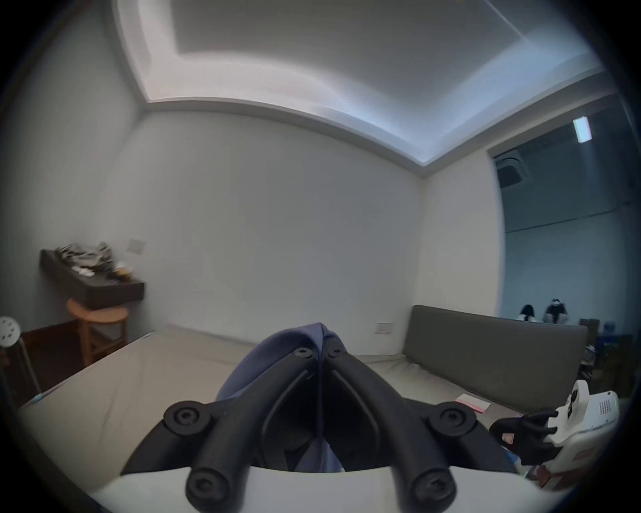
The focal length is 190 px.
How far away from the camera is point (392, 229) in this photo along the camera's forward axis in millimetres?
1636

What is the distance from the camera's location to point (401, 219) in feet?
5.493

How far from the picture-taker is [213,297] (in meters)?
1.198

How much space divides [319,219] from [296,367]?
1419 millimetres

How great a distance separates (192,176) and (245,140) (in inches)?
20.87

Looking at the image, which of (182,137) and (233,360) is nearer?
(233,360)

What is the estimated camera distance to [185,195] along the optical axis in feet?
3.870

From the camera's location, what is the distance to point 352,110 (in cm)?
148.8

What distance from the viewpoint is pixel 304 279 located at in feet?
4.550

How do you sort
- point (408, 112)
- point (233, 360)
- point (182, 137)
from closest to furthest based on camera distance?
1. point (233, 360)
2. point (182, 137)
3. point (408, 112)

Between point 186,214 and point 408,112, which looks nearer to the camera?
point 186,214

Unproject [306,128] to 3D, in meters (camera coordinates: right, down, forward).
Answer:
(-0.132, -1.176, 1.468)

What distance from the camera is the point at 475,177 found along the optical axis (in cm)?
114.5

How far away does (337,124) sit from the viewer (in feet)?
4.623

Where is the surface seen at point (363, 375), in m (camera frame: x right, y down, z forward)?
(0.018, 0.049, 0.068)

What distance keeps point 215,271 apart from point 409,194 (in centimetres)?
189.3

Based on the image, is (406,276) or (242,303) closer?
(242,303)

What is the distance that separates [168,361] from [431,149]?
8.848 feet

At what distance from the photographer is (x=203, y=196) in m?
1.223

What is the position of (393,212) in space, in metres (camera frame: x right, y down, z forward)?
(0.676, -0.413, 1.654)

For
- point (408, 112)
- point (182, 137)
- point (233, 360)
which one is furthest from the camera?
point (408, 112)

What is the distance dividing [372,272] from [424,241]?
0.664 metres

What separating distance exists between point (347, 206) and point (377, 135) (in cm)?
84.6
